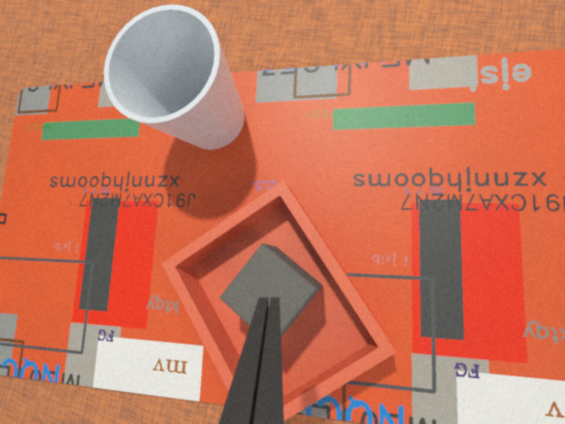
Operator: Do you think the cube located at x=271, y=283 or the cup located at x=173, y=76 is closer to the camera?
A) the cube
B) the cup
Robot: A) the cube
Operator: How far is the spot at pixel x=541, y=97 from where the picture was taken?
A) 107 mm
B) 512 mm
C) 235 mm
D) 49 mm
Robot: C) 235 mm
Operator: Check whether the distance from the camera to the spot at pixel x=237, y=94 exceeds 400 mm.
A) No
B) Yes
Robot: A) No
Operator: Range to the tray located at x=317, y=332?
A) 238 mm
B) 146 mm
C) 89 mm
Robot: A) 238 mm
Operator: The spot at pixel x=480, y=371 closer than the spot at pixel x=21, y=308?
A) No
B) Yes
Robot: B) Yes
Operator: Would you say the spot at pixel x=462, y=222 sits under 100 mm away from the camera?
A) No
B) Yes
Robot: A) No
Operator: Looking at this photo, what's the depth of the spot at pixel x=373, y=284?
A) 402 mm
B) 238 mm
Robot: B) 238 mm
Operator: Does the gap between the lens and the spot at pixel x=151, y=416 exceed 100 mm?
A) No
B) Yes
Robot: B) Yes
